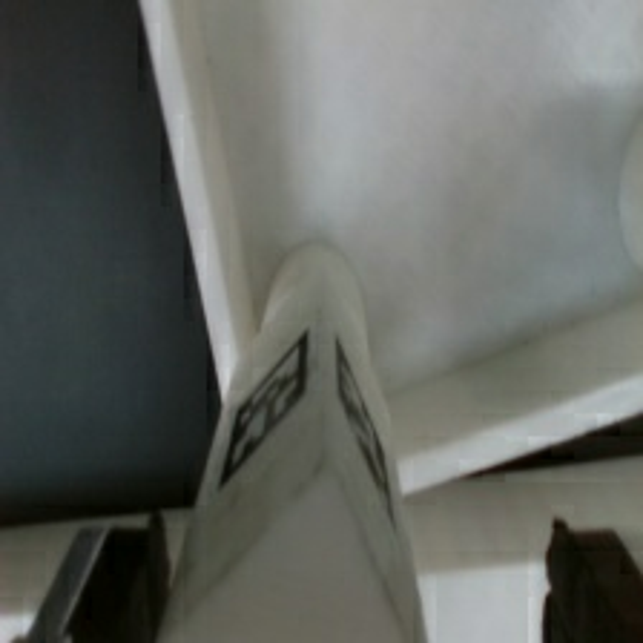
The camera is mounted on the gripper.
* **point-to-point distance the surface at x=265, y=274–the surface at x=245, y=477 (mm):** 73
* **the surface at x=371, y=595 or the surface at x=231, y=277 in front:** surface at x=371, y=595
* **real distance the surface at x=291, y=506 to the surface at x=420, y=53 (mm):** 99
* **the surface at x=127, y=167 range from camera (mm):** 142
